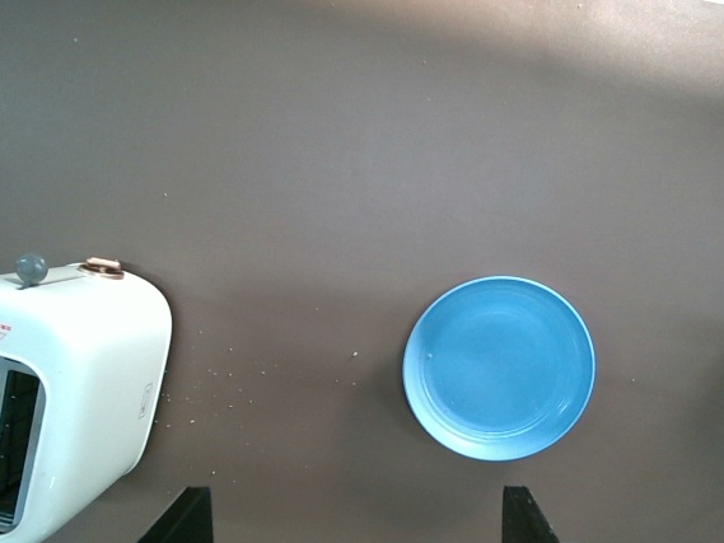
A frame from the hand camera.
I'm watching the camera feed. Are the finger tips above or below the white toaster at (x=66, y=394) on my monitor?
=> below
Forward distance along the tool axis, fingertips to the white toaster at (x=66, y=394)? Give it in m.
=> approx. 0.210 m
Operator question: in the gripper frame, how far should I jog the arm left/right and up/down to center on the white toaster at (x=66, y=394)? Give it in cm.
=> left 23.8 cm; down 2.1 cm
